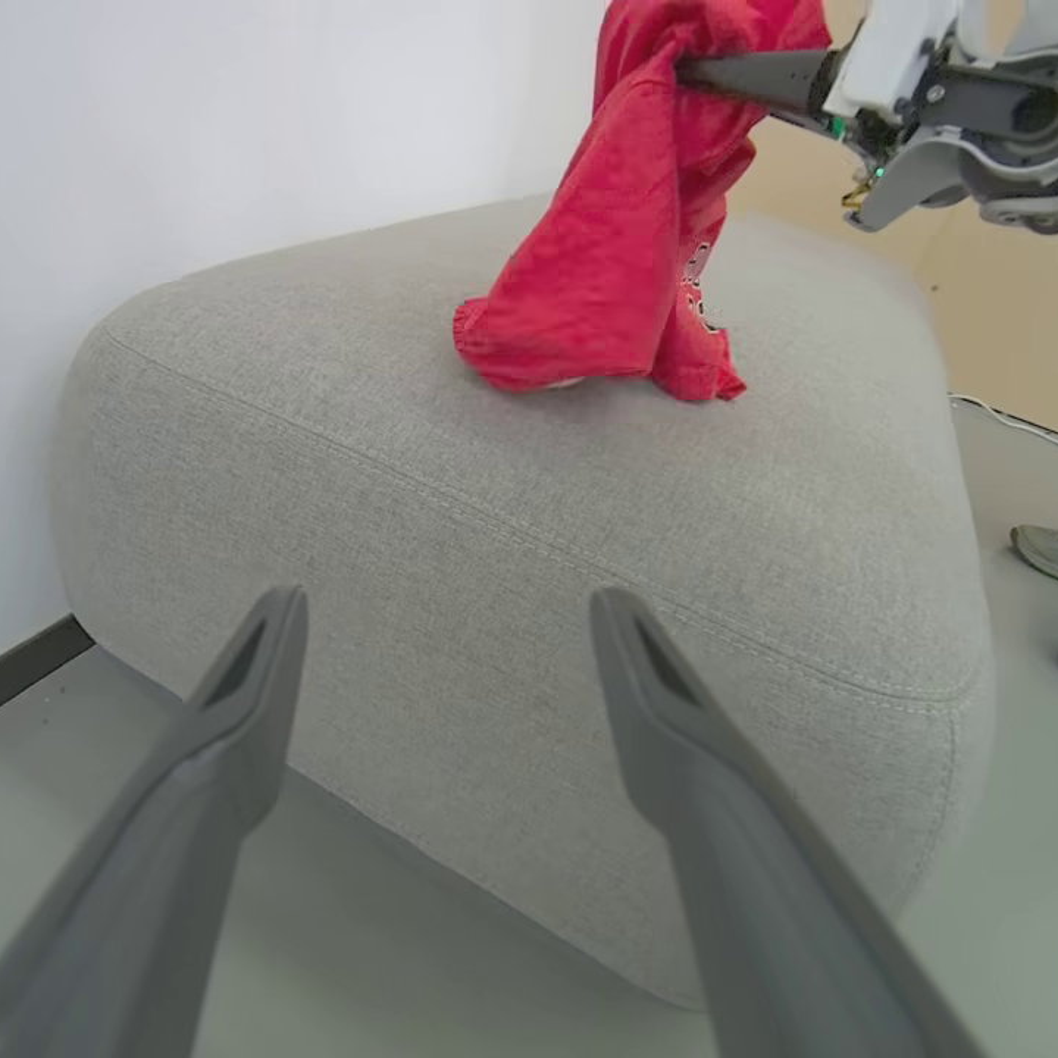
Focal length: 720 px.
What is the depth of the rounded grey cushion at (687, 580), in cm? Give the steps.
Real size ≈ 47.8 cm
Opposite edges: (192, 276), (983, 762)
Size in pixels = sqrt((983 - 192)^2 + (762 - 276)^2) = 928 px
Depth = focal length * real size / size in pixels = 720 * 47.8 / 928 = 37.1 cm
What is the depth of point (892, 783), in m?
0.283
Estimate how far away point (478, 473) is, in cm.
32.9
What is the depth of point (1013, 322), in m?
1.497
